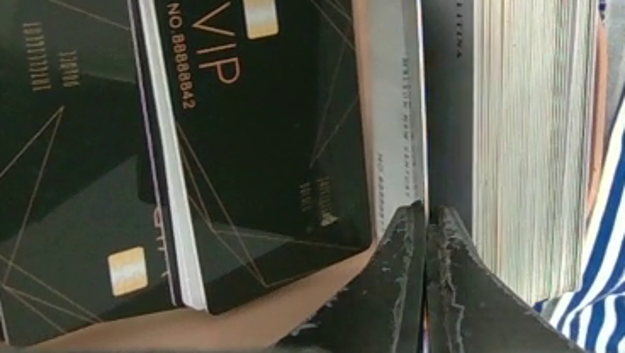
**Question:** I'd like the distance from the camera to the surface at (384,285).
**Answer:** 3.9in

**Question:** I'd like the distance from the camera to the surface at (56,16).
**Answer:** 6.5in

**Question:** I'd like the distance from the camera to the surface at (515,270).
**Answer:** 6.9in

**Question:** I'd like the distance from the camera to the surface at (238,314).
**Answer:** 7.9in

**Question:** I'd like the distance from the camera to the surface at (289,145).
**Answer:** 7.7in

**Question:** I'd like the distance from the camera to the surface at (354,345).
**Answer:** 3.2in

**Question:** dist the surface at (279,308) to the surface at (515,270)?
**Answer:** 2.6in

